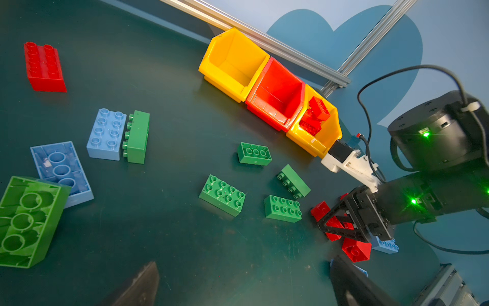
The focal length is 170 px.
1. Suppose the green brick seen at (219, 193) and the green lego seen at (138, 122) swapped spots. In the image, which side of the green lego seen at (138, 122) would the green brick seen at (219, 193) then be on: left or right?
left
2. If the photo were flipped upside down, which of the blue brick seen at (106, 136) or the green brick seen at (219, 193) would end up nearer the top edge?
the green brick
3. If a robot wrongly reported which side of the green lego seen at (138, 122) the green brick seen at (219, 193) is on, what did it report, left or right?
left
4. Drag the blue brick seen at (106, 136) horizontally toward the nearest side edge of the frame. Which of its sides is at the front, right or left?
left
